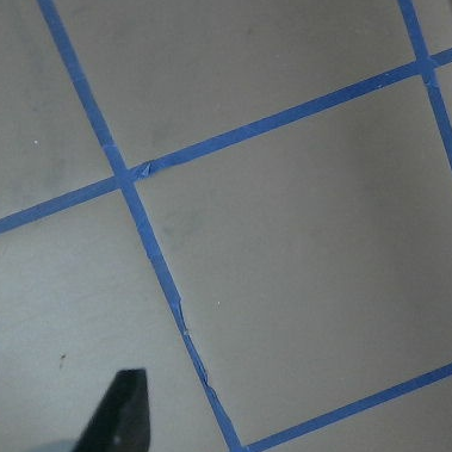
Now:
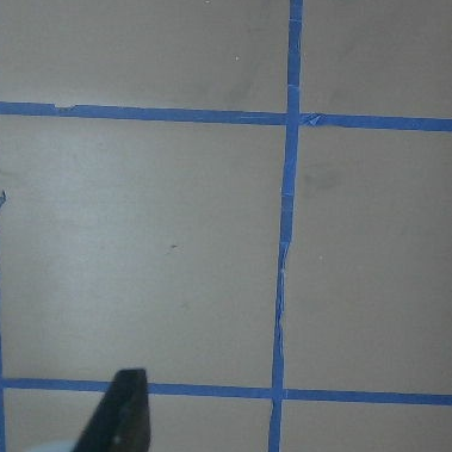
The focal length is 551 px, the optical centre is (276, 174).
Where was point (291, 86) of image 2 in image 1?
[106, 146]
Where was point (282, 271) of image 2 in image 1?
[185, 333]
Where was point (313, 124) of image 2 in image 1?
[146, 175]
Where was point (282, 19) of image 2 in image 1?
[64, 84]
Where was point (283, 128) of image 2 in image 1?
[118, 192]
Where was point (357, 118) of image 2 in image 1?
[188, 150]
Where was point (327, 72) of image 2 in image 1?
[136, 116]
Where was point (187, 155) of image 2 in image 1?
[33, 261]
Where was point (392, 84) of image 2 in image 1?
[208, 100]
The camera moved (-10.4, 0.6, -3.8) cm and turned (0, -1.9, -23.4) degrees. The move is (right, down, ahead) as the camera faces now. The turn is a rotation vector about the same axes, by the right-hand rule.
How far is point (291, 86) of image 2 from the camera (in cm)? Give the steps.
Same point in image 1: (106, 146)
Lens distortion: small
Without the rotation = (106, 146) rotated by (0, 1.9, 23.4) degrees = (150, 85)
Disparity in x = 150 - 291 = -141 px
Pixels from centre = 150 - 276 = -126 px
Depth = (focal length * move right - pixels from centre * move ahead) / disparity = (551 * (-10.4) - (-126) * (-3.8)) / (-141) = (-5730.4 - 478.8) / (-141) = -6209.2 / (-141) = 44.0 cm
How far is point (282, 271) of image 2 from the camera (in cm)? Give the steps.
Same point in image 1: (185, 333)
Lens distortion: small
Without the rotation = (185, 333) rotated by (0, 1.9, 23.4) degrees = (148, 287)
Disparity in x = 148 - 282 = -134 px
Pixels from centre = 148 - 276 = -128 px
Depth = (focal length * move right - pixels from centre * move ahead) / disparity = (551 * (-10.4) - (-128) * (-3.8)) / (-134) = (-5730.4 - 486.4) / (-134) = -6216.8 / (-134) = 46.4 cm
